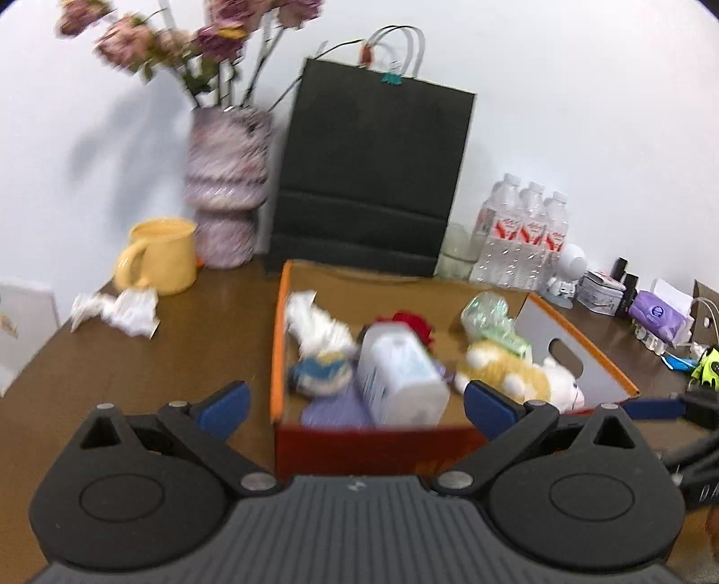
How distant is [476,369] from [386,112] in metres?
0.355

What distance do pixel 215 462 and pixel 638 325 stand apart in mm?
856

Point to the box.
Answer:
(276, 342)

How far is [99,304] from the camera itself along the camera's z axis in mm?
296

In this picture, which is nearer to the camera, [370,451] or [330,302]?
[370,451]

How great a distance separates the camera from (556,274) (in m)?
0.636

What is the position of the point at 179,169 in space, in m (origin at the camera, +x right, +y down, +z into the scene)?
(-0.315, -0.235, 0.505)

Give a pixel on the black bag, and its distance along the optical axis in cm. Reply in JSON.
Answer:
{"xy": [369, 188], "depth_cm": 45.7}

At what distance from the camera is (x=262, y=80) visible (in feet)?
1.495

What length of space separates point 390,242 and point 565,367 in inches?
11.82

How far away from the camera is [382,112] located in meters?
0.415

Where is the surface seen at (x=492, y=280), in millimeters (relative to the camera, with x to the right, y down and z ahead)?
(269, -42, 632)

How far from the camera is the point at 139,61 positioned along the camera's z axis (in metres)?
0.258

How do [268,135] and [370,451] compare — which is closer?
[370,451]

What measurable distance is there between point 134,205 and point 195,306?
33.0cm

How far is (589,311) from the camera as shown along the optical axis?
652mm

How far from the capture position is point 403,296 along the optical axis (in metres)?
0.396

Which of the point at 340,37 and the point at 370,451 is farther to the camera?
the point at 340,37

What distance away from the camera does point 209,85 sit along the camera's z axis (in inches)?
13.98
